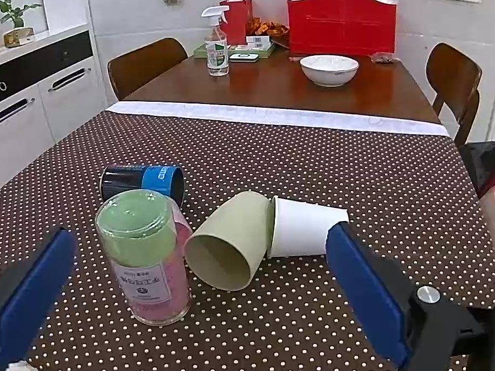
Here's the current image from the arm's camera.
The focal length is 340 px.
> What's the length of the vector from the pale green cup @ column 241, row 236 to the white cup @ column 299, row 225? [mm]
70
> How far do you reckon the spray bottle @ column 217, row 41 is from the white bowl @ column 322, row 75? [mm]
341
